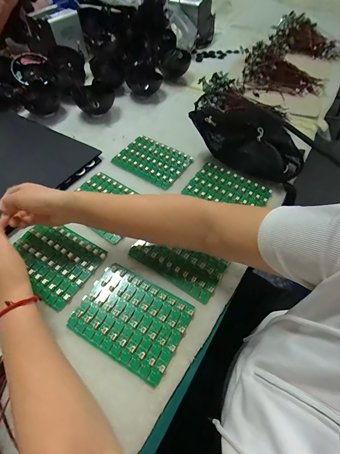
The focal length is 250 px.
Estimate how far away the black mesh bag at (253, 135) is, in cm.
56.9
